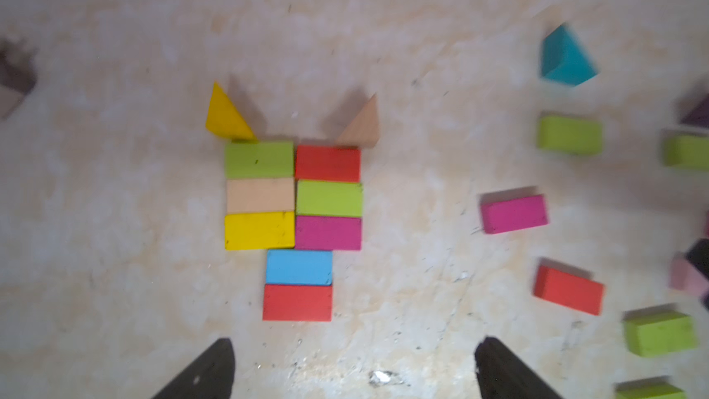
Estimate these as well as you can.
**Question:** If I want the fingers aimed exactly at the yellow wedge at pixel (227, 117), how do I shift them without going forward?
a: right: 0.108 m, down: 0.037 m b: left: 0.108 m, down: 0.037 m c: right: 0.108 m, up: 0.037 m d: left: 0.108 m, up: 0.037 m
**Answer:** d

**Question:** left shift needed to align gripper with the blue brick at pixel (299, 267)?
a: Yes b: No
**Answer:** a

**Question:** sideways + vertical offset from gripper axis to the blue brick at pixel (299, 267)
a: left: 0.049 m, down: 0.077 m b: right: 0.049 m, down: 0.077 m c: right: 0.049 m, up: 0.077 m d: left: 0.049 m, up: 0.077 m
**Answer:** a

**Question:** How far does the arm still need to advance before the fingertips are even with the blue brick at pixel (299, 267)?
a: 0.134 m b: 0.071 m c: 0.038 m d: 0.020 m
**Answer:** a

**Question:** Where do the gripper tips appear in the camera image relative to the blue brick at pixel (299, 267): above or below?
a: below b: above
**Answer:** a

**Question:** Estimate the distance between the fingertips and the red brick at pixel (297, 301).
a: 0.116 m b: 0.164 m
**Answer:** b

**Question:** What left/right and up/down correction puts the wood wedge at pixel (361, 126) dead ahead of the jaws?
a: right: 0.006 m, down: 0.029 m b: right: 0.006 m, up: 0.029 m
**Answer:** b

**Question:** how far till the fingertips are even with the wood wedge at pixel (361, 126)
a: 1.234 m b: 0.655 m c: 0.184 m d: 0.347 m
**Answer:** c

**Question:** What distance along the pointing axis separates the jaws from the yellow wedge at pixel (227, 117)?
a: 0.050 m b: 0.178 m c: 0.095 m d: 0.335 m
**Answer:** b

